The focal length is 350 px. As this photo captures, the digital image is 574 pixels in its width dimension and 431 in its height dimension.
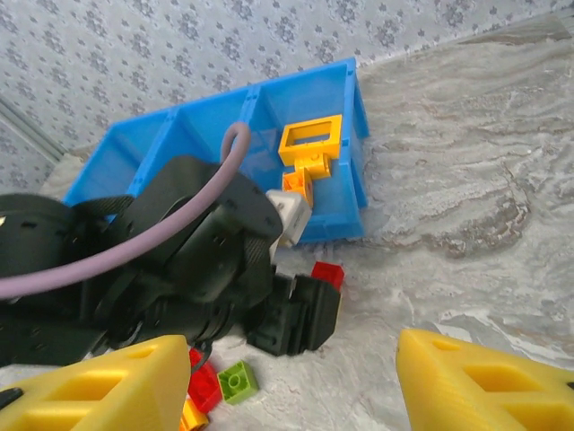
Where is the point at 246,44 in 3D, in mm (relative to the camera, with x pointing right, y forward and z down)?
(-82, 676, -332)

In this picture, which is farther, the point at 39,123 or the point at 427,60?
the point at 39,123

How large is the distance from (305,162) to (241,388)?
11.95 inches

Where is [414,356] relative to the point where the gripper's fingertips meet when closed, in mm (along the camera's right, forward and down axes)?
(28, -12, -3)

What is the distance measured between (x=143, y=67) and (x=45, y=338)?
2.343 feet

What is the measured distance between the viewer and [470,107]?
0.50 m

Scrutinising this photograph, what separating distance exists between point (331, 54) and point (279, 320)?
1.876 ft

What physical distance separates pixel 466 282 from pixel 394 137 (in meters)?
0.24

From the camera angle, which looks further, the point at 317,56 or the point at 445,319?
the point at 317,56

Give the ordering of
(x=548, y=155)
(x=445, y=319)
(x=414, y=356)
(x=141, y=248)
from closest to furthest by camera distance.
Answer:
(x=414, y=356), (x=141, y=248), (x=445, y=319), (x=548, y=155)

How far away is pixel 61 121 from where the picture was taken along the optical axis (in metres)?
0.88

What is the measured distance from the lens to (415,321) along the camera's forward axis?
0.35m

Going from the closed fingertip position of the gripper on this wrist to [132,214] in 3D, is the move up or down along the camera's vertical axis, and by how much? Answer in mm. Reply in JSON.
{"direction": "up", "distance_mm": 36}

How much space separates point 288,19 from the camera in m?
0.63

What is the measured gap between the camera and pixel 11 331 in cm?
14.8

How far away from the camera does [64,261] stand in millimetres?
174

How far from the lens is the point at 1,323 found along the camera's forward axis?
14.4cm

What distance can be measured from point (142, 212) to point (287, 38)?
1.921 feet

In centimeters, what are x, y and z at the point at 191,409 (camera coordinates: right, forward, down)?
(-10.2, 36.5, 20.4)

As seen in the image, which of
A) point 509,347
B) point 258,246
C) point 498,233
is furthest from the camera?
point 498,233

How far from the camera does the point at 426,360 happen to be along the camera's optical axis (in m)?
0.07

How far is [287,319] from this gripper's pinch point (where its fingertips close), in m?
0.18

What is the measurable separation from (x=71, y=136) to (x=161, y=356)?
40.56 inches

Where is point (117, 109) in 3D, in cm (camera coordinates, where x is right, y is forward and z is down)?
(-41.0, 83.3, -25.3)

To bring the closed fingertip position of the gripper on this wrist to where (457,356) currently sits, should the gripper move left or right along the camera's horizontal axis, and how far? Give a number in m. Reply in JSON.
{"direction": "right", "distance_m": 0.035}

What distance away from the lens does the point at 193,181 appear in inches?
6.63

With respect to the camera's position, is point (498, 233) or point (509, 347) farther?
point (498, 233)
